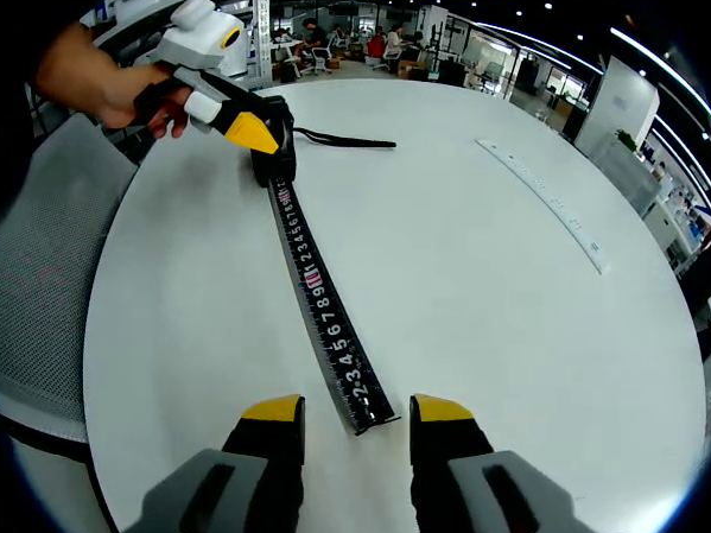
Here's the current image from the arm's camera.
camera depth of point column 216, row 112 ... 0.16m
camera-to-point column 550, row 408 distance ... 0.12m
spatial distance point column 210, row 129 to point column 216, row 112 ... 0.03m
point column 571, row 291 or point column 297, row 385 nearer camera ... point column 297, row 385
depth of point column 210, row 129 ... 0.18m
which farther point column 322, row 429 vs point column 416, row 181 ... point column 416, row 181
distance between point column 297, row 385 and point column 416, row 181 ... 0.23m
